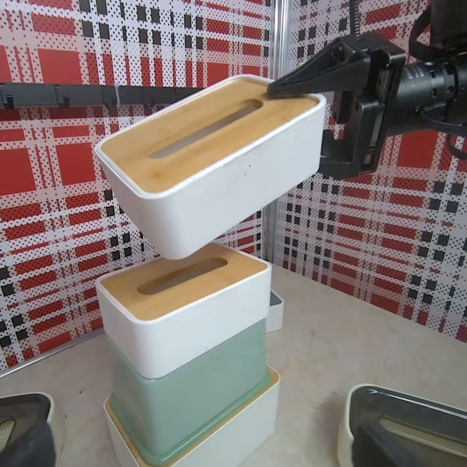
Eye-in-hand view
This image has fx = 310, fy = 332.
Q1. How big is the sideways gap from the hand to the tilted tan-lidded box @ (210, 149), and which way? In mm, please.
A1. 6 millimetres to the right

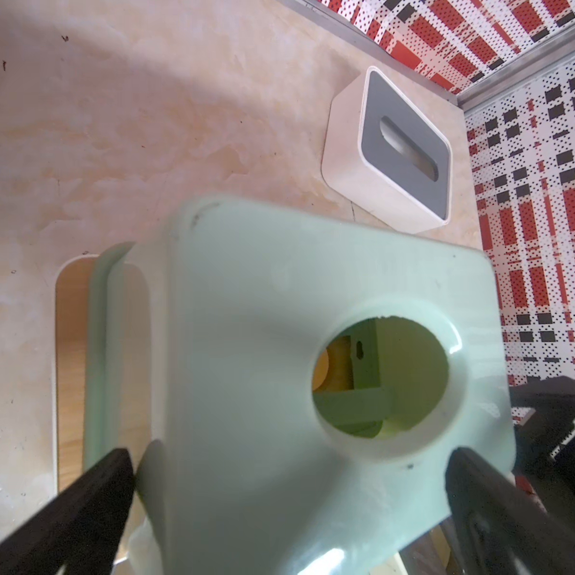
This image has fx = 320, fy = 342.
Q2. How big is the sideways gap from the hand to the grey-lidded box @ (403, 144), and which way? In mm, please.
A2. 137 millimetres to the right

